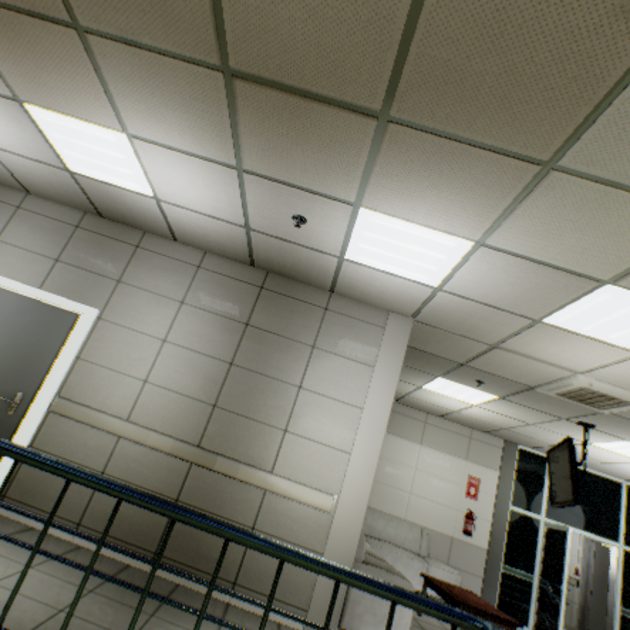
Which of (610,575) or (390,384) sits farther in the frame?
(610,575)

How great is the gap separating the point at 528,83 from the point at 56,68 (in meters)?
3.16

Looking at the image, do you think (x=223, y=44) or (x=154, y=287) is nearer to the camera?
(x=223, y=44)

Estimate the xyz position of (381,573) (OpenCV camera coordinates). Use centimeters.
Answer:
(68, 263, 490)

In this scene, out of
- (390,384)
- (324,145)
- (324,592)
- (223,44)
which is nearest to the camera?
(223,44)

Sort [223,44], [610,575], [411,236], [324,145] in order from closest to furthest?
[223,44], [324,145], [411,236], [610,575]

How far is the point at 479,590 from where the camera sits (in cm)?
928

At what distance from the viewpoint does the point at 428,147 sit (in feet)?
9.08

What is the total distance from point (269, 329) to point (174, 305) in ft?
3.81

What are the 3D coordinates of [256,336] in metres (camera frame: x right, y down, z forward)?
(-0.68, 0.23, 5.28)

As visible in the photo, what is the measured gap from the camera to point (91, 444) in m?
4.80

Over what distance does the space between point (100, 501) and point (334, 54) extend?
458cm

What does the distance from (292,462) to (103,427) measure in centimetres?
201

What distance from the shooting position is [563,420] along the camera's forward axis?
24.2 feet

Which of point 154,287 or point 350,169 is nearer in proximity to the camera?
point 350,169

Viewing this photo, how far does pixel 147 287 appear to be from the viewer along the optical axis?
5.35m

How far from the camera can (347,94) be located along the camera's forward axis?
8.43 feet

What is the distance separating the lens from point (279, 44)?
2383mm

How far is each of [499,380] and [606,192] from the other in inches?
168

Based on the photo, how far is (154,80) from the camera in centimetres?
294

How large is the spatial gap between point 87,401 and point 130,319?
38.8 inches

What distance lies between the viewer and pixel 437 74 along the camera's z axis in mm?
2273

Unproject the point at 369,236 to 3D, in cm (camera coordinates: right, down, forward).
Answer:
(47, -70, 399)
